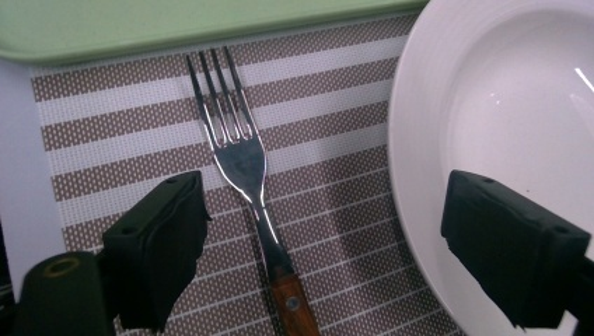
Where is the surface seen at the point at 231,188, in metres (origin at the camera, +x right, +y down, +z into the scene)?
(-0.030, 0.010, 0.142)

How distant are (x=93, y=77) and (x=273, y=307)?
0.436 ft

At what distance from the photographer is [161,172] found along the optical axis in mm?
137

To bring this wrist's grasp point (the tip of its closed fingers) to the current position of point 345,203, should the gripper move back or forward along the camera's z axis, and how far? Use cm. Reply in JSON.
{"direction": "forward", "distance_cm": 3.9}

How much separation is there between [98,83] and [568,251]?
6.81 inches

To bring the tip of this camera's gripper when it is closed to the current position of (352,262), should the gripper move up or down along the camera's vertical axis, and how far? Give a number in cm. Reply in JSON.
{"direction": "down", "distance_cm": 3.9}

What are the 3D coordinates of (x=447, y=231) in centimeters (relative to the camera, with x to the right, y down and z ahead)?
(4.6, 2.0, 9.3)

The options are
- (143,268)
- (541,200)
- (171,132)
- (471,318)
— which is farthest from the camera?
(541,200)

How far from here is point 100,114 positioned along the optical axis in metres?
0.136

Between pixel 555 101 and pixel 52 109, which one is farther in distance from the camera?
pixel 555 101

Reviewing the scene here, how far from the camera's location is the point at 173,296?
7.1cm

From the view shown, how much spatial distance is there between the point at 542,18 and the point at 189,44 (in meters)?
0.181

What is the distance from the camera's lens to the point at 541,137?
174 millimetres

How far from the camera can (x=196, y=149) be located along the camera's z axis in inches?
5.56

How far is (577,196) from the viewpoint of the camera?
0.170 meters

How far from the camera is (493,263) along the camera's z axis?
76mm

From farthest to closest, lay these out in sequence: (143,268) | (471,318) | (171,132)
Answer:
(171,132)
(471,318)
(143,268)

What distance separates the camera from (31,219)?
126mm

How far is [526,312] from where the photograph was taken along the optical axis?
6.8 centimetres

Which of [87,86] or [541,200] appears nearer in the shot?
[87,86]

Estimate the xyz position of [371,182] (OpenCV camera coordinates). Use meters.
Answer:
(0.038, 0.008, 0.156)

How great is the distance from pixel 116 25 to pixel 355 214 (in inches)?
5.73

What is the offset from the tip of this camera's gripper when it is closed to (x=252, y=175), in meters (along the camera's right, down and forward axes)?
(-0.029, -0.003, 0.031)

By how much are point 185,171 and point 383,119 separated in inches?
4.07

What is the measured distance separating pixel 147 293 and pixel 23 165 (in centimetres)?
11.1

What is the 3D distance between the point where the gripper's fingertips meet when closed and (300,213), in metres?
0.038

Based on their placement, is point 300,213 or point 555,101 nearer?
point 300,213
